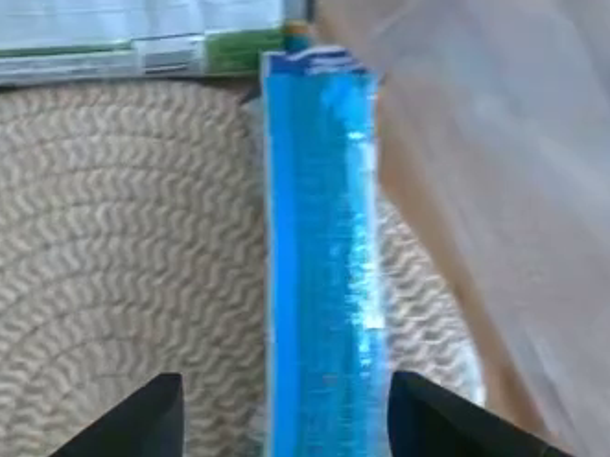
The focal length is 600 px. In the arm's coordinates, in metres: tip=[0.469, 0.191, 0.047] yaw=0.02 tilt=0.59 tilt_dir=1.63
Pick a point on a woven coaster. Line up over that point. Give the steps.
Woven coaster: at (24, 269)
Where the gripper would land: (273, 403)
Offset right in the picture ~ -0.065 m
Offset up in the picture ~ 0.035 m
Picture right, in the arm's axes = (cos(yaw), sin(yaw)) = (cos(0.02), sin(0.02)) = (1.000, 0.020)
Picture up, in the arm's axes = (-sin(yaw), cos(yaw)) = (-0.020, 1.000)
Move = offset right * picture right + offset up * picture up = -0.065 * (1.000, 0.020) + 0.035 * (-0.020, 1.000) = (-0.066, 0.034) m
New position = tip + move = (0.469, 0.191) + (-0.066, 0.034) = (0.403, 0.225) m
Length of the move = sqrt((-0.066)**2 + 0.034**2) = 0.074 m
Already lined up (within 0.02 m)? 0.074 >= 0.02, so no
